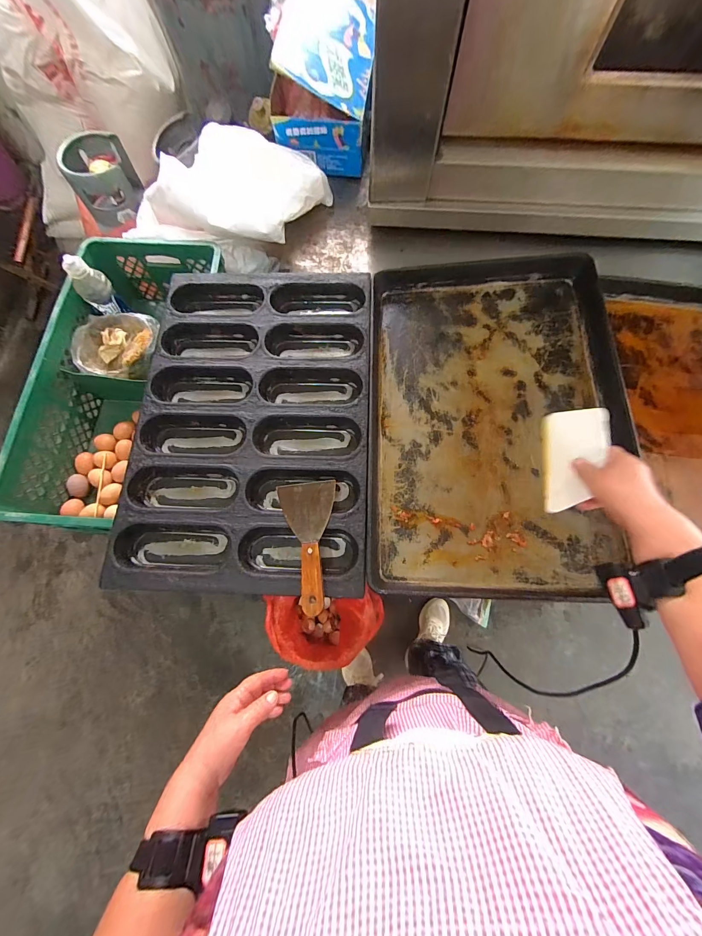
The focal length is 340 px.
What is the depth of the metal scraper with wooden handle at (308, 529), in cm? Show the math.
Edge pixels: (308, 482), (308, 618)
Physical size ≈ 20.5 cm
Size in the image = 618 - 482 = 136 px
Distance = focal length × physical size / size in the image = 340 × 20.5 / 136 = 51.2 cm
